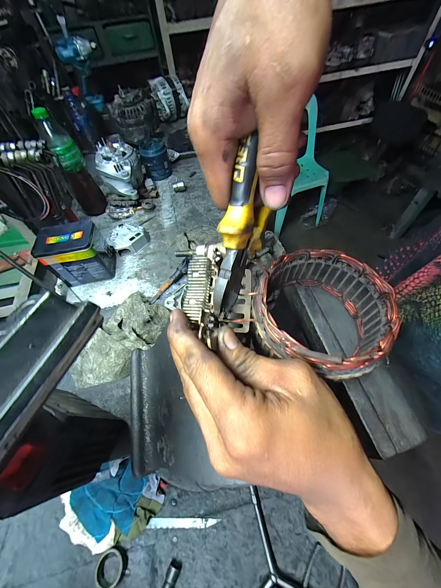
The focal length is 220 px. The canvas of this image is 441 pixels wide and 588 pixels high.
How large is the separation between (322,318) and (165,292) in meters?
0.408

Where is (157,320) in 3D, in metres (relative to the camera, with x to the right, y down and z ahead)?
(-0.135, 0.057, 0.474)

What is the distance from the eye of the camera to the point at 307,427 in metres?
0.114

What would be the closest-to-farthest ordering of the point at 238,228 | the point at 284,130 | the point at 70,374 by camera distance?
the point at 284,130, the point at 238,228, the point at 70,374

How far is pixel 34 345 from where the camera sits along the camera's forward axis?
9.7cm

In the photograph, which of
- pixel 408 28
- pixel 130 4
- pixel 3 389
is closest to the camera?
pixel 3 389

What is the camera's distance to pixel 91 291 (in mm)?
575

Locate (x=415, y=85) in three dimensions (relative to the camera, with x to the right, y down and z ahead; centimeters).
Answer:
(162.1, -173.4, 183.4)

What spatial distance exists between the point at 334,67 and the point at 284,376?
2.487 m

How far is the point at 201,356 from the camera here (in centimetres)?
13.4

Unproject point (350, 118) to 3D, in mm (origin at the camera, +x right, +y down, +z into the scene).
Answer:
(1184, -1597, 2011)

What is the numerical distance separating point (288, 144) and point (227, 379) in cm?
13.4

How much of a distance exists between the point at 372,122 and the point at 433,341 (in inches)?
106.57

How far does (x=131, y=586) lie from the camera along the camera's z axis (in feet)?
1.059

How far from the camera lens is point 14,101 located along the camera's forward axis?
57.2 cm

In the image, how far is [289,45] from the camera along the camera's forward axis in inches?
3.69

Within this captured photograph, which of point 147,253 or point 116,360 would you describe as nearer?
point 116,360

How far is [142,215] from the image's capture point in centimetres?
72.3

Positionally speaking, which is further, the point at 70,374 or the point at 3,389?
the point at 70,374

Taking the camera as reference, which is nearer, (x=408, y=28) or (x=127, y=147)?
(x=127, y=147)

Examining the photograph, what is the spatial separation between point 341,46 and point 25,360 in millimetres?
2612

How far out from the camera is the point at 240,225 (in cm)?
14.4

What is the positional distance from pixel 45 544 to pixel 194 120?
0.608m
